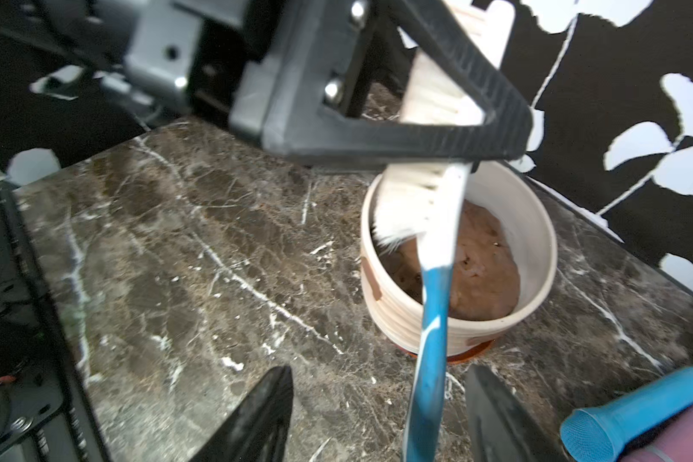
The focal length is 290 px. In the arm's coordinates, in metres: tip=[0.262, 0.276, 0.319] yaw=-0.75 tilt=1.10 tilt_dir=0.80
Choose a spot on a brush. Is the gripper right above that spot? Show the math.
Brush: at (433, 326)
Spot straight below the gripper: (361, 424)
Offset right in the image ≈ 0.020 m
Offset up in the image ≈ 0.015 m
Image right, in the arm's axes = (cos(yaw), sin(yaw)) = (cos(-0.75), sin(-0.75)) = (0.732, -0.682)
Image up, in the arm's axes = (-sin(yaw), cos(yaw)) = (0.682, 0.732)
Move = offset right * image right + offset up * image up = 0.020 * (0.732, -0.682) + 0.015 * (0.682, 0.732) = (0.025, -0.003) m
Goal = tip + move = (0.262, 0.276) + (0.025, -0.003) = (0.287, 0.273) m
Distance to move = sqrt(0.025^2 + (-0.003)^2) = 0.025 m
Lined up (within 0.02 m)? 0.025 >= 0.02, so no
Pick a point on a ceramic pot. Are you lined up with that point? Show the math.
Ceramic pot: at (542, 233)
Spot straight below the gripper: (361, 424)
Offset right in the image ≈ 0.185 m
Offset up in the image ≈ 0.153 m
Image right, in the arm's axes = (cos(yaw), sin(yaw)) = (cos(-0.75), sin(-0.75)) = (0.732, -0.682)
Image up, in the arm's axes = (-sin(yaw), cos(yaw)) = (0.682, 0.732)
Move = offset right * image right + offset up * image up = 0.185 * (0.732, -0.682) + 0.153 * (0.682, 0.732) = (0.240, -0.014) m
Goal = tip + move = (0.262, 0.276) + (0.240, -0.014) = (0.502, 0.262) m
Distance to move = sqrt(0.240^2 + (-0.014)^2) = 0.240 m
Lined up (within 0.02 m)? 0.240 >= 0.02, so no
